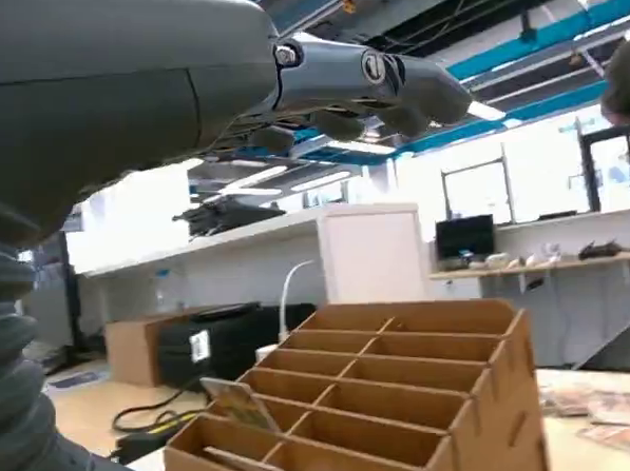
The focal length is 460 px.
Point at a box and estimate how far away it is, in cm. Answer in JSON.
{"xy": [403, 395], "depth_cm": 25.7}
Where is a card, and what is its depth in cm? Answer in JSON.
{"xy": [237, 399], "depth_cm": 28.8}
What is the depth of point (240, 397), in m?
0.286
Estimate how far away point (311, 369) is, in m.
0.333
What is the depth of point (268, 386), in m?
0.335
